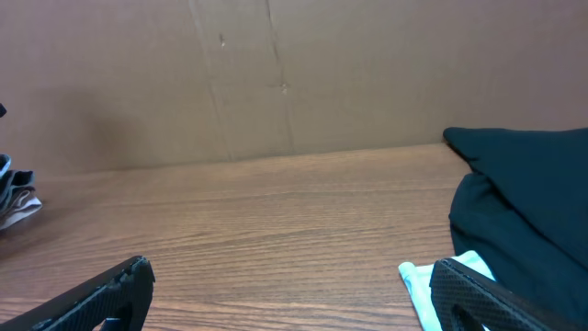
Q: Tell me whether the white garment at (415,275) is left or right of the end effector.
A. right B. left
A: A
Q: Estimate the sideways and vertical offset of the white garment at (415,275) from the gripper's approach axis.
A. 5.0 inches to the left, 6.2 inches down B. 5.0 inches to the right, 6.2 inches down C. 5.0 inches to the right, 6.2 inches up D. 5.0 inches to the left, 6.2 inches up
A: B
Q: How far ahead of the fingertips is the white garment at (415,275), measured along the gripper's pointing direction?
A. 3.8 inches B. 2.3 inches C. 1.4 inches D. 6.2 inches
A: D
